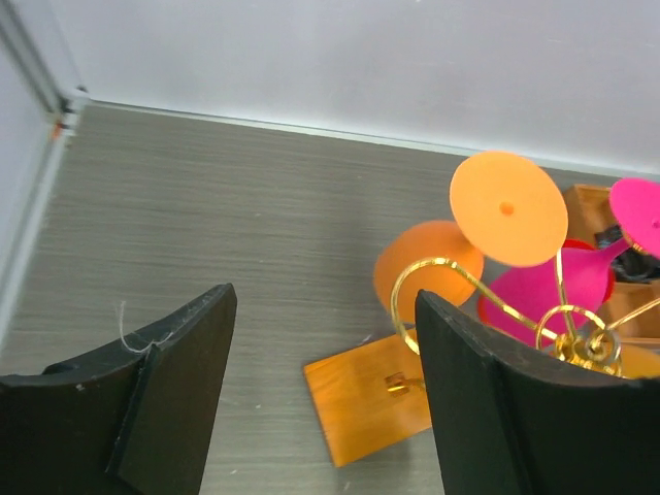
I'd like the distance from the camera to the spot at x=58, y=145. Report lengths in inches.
~22.9 in
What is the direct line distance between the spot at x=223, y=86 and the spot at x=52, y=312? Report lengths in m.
~0.384 m
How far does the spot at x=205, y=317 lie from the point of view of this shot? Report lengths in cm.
~11.3 cm
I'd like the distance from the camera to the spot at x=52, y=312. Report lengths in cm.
~48.0 cm
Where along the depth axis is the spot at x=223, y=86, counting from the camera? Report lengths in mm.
~599 mm
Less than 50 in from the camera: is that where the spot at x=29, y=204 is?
Yes
